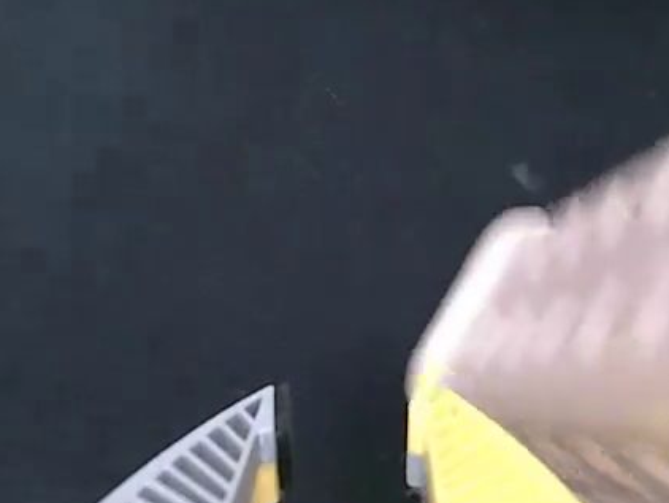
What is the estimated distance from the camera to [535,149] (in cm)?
23.1

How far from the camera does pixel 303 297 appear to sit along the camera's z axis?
208 mm

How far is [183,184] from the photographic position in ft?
0.697

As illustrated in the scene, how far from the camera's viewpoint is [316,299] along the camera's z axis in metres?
0.208

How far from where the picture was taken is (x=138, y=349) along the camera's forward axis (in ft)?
0.647

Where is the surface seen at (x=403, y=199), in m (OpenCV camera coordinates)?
(0.021, -0.016, 0.220)

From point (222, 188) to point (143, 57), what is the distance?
0.047 m

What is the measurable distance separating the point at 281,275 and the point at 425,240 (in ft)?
0.149

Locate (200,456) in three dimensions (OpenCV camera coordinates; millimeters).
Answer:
(-21, 31, 109)

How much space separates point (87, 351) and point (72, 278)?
0.021 m

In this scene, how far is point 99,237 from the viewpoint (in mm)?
205

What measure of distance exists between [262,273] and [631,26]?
155mm

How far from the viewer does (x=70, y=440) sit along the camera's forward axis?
0.188m

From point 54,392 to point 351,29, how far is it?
142mm

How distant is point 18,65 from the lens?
0.216 m

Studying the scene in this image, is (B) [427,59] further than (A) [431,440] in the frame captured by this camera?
Yes

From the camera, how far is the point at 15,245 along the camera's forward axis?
20.1 centimetres

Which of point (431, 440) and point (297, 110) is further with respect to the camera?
point (297, 110)

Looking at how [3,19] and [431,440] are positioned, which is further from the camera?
[3,19]

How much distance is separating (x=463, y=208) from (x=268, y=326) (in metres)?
0.071

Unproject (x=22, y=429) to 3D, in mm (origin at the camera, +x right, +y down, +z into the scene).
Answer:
(-82, 47, 188)
